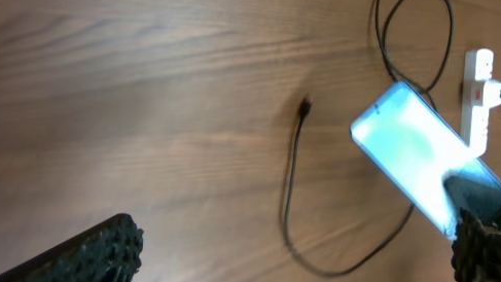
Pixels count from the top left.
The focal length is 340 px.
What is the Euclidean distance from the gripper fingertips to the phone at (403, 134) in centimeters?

25.4 cm.

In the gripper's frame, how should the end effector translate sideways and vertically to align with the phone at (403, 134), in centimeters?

Right 10.1 cm, down 9.1 cm.

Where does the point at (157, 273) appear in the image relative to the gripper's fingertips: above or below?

Below.

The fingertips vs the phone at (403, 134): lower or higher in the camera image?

Lower.

